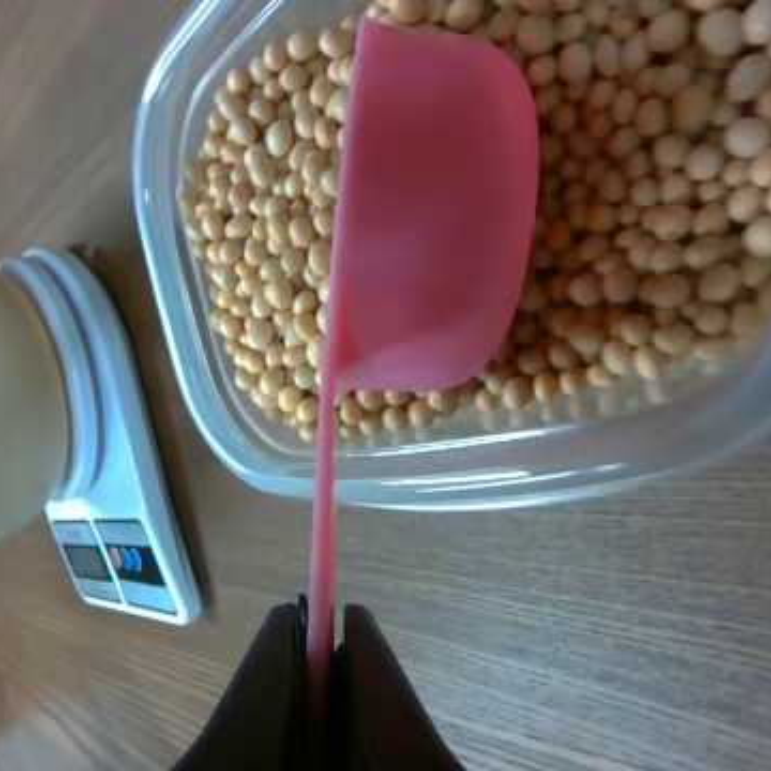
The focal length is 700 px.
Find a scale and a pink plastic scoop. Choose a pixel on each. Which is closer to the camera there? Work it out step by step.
Scale: pixel (108, 510), depth ≈ 38.4 cm
Pink plastic scoop: pixel (442, 129), depth ≈ 11.2 cm
Compare the depths: 11.2 < 38.4
Closer: pink plastic scoop
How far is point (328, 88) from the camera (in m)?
0.157
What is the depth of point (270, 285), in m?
0.171
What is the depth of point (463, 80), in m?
0.116
